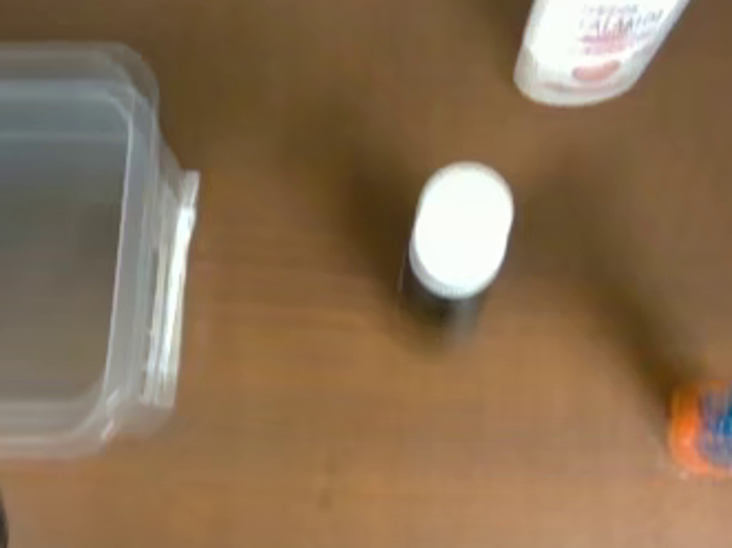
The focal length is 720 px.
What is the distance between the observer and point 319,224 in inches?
13.58

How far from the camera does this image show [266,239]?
344mm

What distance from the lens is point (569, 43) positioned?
12.10 inches

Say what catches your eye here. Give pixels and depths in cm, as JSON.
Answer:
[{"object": "black bottle", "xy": [458, 235], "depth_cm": 22.5}]

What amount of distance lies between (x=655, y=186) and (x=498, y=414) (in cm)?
13.4

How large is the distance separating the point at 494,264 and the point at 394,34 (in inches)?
7.57

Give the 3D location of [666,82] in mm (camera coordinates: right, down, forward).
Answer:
(152, -97, 361)

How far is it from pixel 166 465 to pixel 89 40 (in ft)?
0.737

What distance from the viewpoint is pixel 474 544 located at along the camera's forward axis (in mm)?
308

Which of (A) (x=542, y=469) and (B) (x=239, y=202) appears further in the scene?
(B) (x=239, y=202)

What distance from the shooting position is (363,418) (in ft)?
1.056

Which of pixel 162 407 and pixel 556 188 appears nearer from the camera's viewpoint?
pixel 162 407

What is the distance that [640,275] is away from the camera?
13.22 inches

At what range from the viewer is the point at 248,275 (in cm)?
33.9

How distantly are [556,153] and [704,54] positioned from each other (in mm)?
97

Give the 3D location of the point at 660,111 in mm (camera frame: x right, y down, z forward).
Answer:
(147, -81, 357)

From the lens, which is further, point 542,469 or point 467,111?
point 467,111

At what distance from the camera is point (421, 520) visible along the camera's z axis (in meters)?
0.311
